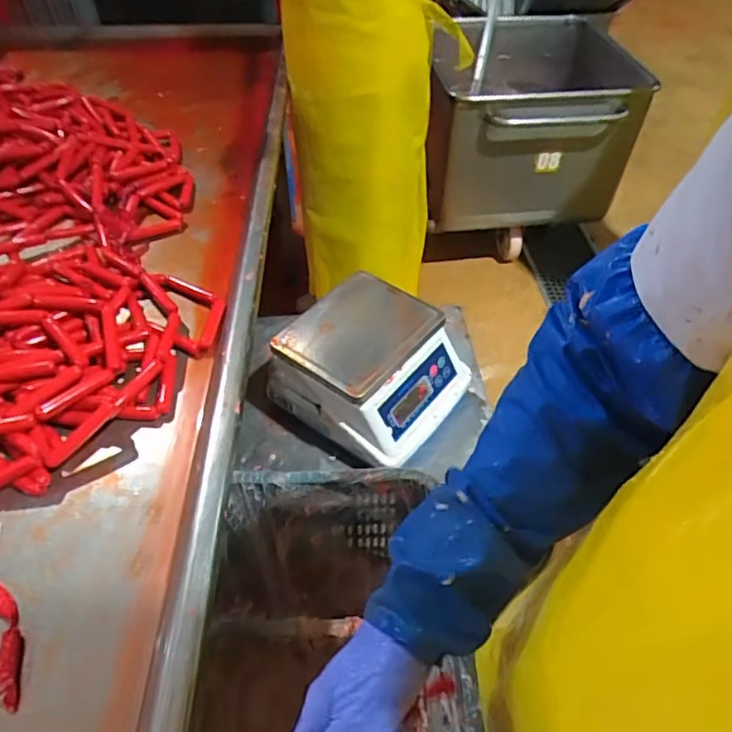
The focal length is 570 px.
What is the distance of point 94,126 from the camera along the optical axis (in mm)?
1179

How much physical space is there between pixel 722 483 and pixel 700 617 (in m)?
0.053

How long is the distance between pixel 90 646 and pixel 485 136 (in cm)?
165.1

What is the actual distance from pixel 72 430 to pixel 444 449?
0.514 m

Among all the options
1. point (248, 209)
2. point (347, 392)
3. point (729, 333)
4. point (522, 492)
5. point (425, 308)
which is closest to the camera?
point (729, 333)

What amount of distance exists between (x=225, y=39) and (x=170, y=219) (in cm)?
90.2

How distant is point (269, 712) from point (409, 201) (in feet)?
4.084

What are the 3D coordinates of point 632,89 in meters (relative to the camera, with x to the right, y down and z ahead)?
(0.813, -0.843, 1.754)

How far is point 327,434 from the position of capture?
870mm

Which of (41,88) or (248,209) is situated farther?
(41,88)

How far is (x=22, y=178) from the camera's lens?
1.011m

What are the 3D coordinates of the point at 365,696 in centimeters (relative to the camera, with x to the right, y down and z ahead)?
(0.0, 22.0, 38.2)

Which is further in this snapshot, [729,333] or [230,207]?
[230,207]

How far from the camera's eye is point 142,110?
4.387 ft

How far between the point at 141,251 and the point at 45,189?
9.45 inches

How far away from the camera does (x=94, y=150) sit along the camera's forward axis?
1.065m

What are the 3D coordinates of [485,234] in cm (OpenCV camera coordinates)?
(43.6, -47.8, 209.2)

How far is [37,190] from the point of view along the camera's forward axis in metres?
1.028

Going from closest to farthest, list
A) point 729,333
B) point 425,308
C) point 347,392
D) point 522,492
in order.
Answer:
point 729,333, point 522,492, point 347,392, point 425,308

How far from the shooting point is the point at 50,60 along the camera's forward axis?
1.583 meters

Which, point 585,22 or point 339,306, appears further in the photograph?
point 585,22

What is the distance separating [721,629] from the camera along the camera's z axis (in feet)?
0.704

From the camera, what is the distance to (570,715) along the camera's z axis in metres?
0.303
